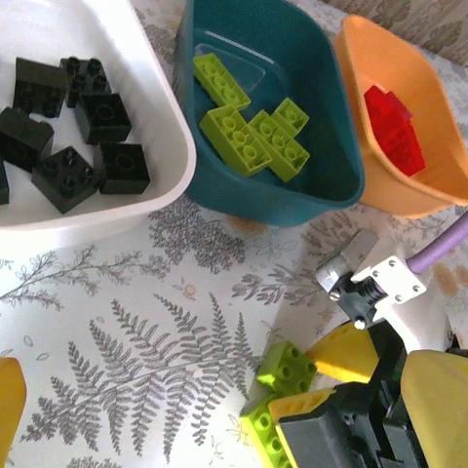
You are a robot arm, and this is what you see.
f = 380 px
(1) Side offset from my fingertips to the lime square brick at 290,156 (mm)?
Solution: 77mm to the right, more or less.
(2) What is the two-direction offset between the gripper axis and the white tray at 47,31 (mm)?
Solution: The sideways and vertical offset from the gripper's axis to the white tray at 47,31 is 133mm to the left and 87mm up.
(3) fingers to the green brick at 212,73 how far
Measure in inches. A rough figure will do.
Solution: Distance is 13in.
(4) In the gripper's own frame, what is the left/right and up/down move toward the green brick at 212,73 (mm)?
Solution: Move the gripper 4mm to the right and 52mm up.
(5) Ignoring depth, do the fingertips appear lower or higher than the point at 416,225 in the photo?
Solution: The fingertips are lower in the photo.
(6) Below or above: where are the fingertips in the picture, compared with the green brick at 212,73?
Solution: In the picture, the fingertips are below the green brick at 212,73.
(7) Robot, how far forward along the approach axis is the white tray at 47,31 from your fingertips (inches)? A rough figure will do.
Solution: Roughly 11in.
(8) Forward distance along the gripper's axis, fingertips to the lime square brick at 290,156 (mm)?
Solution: About 286mm, forward only.
